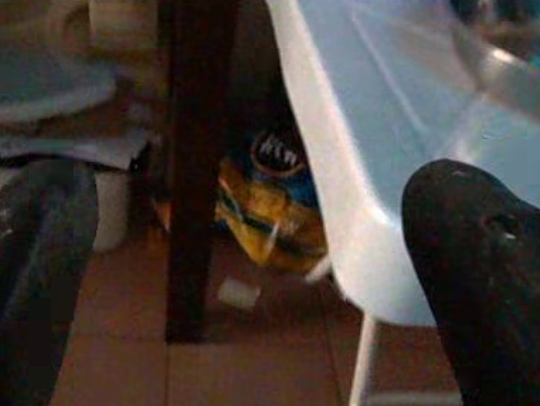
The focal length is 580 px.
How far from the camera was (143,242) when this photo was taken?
3.508 feet

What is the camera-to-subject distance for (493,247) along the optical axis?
78 mm

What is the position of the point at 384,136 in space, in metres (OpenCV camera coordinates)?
(0.046, -0.027, 0.238)

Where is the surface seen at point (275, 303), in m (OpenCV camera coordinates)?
(0.008, 0.172, 1.023)

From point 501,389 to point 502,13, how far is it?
0.288m

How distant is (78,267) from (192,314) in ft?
2.721

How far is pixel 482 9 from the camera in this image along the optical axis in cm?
30.9

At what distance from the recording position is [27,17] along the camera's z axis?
1.076m

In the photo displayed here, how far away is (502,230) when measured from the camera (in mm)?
78

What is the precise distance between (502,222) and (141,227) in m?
1.045

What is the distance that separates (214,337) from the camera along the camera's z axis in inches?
37.68

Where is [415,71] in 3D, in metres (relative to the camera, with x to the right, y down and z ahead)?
(0.071, -0.065, 0.288)

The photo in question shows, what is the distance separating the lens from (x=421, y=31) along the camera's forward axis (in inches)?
12.81

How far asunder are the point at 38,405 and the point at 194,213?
693 mm

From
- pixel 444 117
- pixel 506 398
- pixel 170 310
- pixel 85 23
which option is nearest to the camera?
pixel 506 398

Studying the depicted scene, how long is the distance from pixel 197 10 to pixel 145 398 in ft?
1.919

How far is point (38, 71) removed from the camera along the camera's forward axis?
0.956 m

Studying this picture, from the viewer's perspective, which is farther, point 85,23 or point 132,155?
point 85,23

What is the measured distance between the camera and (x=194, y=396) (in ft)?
2.894

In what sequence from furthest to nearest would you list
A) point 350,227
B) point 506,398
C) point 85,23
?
1. point 85,23
2. point 350,227
3. point 506,398

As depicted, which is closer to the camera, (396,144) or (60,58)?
(396,144)

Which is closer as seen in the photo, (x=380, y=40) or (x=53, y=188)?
(x=53, y=188)

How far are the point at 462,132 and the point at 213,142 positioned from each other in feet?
1.514
